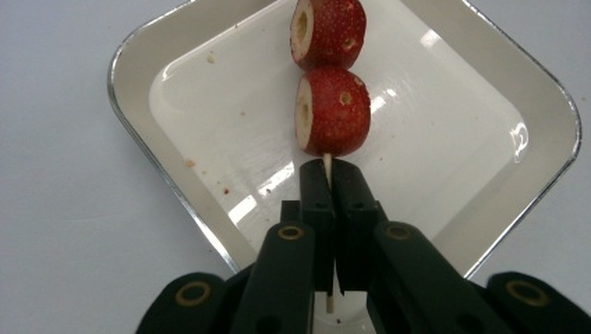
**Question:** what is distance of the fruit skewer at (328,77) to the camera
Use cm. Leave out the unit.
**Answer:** 9

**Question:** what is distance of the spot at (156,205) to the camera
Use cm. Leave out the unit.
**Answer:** 12

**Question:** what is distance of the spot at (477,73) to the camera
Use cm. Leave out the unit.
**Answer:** 15

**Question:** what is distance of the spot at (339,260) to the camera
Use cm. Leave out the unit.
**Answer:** 8

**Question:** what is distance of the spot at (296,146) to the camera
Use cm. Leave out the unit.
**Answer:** 13

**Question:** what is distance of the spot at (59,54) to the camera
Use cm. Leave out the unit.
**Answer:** 13

